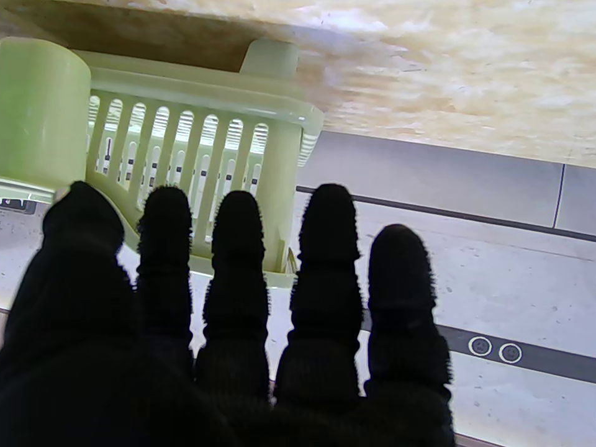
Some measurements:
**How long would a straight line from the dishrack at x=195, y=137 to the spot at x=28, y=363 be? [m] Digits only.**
0.234

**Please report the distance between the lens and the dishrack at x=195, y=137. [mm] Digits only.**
262

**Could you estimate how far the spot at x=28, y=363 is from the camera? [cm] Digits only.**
5.1

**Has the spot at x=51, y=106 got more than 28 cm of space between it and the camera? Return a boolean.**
false

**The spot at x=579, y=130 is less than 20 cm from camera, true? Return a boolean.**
false

